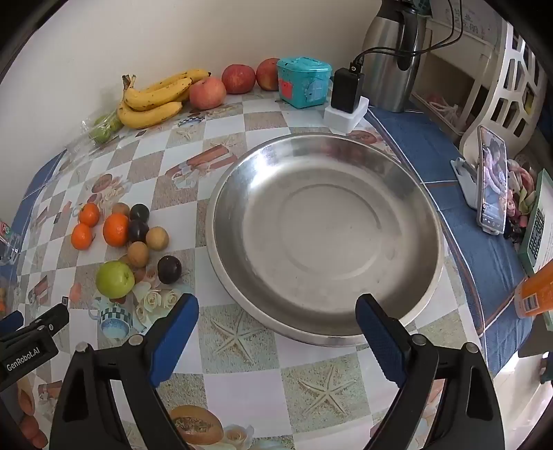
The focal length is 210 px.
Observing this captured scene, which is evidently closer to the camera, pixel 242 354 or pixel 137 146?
pixel 242 354

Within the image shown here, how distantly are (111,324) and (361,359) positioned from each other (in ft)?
0.836

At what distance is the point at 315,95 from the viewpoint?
317mm

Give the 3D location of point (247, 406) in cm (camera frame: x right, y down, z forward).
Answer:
(-2.4, 14.1, 13.6)

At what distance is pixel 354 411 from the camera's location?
0.418ft

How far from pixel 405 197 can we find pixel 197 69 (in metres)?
0.466

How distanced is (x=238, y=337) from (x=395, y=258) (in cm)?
17.2

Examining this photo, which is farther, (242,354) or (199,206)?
(199,206)

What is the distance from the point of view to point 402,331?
6.8cm

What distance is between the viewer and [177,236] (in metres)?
0.217

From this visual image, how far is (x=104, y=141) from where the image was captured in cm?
34.2

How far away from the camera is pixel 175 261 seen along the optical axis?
184 millimetres

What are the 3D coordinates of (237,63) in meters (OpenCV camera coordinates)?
(-0.091, -0.423, 0.379)

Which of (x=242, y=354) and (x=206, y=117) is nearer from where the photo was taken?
(x=242, y=354)

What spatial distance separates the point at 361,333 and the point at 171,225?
220 mm

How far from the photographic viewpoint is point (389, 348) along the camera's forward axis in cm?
6.6

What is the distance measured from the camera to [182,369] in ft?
0.496

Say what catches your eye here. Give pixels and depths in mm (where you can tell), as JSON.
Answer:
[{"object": "empty steel bowl", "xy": [328, 235], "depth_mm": 212}, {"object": "teal box", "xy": [304, 81], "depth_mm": 284}, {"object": "stand", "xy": [468, 183]}, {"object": "green apple", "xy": [115, 279], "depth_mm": 162}]
